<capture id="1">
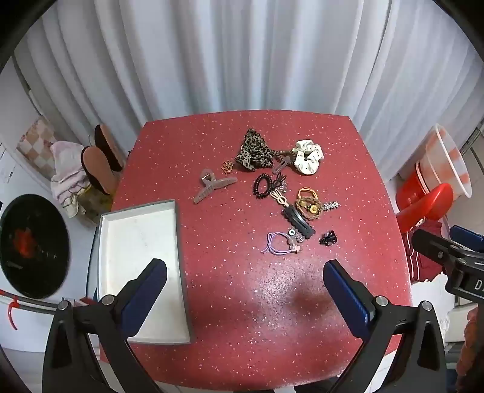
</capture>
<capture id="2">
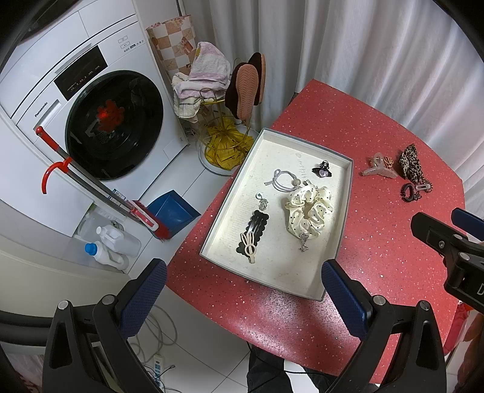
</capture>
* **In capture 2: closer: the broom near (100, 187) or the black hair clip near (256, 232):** The black hair clip
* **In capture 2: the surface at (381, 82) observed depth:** 409 millimeters
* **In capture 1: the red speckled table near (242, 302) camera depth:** 315 millimeters
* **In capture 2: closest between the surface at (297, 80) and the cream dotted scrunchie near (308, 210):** The cream dotted scrunchie near (308, 210)
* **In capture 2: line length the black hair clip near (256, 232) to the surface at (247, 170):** 130 millimeters
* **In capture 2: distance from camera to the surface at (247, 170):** 376 millimeters
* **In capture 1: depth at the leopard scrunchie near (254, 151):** 432 millimeters
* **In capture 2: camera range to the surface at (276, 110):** 890 millimeters
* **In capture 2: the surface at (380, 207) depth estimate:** 332 millimeters
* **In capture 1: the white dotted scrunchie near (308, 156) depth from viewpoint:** 436 millimeters
